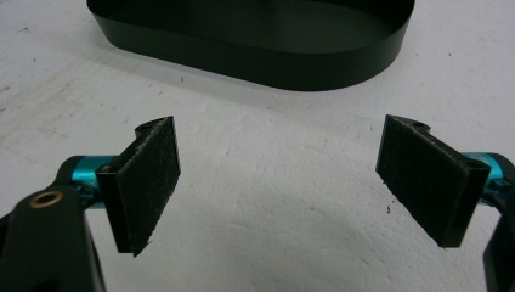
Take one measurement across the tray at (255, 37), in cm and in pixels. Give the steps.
Physical size ≈ 23.6 cm
Opposite edges: (114, 45), (400, 45)
Apparent size = 400 - 114 = 286 px
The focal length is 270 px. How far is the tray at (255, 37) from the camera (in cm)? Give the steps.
Distance = focal length × physical size / apparent size = 270 × 23.6 / 286 = 22.3 cm
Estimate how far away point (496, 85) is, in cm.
16.9
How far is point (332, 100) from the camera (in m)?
0.17
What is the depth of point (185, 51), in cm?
20.3
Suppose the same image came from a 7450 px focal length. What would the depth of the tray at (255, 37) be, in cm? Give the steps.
Distance = focal length × physical size / apparent size = 7450 × 23.6 / 286 = 614.8 cm
